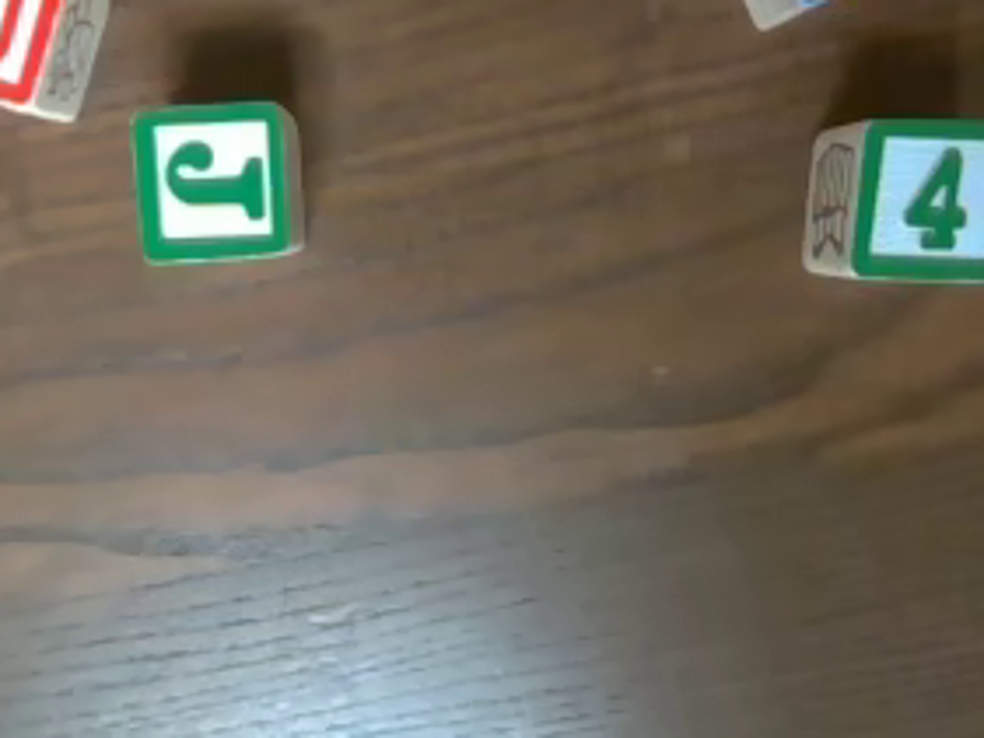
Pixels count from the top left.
- Hey, how wide's the green-lettered cube located at <218, 152>? Roughly is fine.
- 0.03 metres
- Looking at this photo, what's the depth of the green-lettered cube located at <218, 152>? Roughly is fine.
- 0.22 metres
